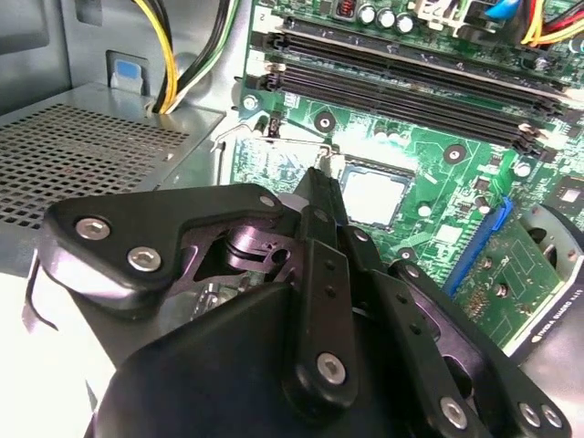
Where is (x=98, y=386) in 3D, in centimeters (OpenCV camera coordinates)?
(-3.4, 3.0, 6.4)

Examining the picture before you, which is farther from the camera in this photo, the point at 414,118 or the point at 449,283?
the point at 449,283

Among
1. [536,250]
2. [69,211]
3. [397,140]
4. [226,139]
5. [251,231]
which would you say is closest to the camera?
[69,211]

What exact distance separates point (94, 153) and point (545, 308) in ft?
0.699

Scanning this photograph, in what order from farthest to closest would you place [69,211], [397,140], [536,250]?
[397,140]
[536,250]
[69,211]

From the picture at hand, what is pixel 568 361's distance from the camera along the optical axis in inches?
10.30

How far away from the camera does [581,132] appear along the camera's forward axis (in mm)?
188

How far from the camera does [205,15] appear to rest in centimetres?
19.2

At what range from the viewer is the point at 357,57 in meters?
0.179

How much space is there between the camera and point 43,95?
207mm

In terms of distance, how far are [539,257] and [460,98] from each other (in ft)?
0.291

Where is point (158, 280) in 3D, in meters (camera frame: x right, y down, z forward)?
(-0.025, 0.012, 0.068)

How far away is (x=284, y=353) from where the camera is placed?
69 mm

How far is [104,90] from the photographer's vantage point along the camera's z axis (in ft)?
0.695

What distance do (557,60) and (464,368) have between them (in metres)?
0.160

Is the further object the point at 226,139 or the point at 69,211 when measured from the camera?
the point at 226,139

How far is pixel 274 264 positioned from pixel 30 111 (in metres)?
0.146

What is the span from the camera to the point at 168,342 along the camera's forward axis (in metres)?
0.062

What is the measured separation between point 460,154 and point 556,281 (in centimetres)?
8.1

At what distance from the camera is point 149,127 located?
0.184 meters

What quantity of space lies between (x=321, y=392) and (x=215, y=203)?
0.058m

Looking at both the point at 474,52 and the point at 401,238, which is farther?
the point at 401,238

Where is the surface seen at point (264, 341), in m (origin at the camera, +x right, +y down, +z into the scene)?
(-0.005, 0.025, 0.071)
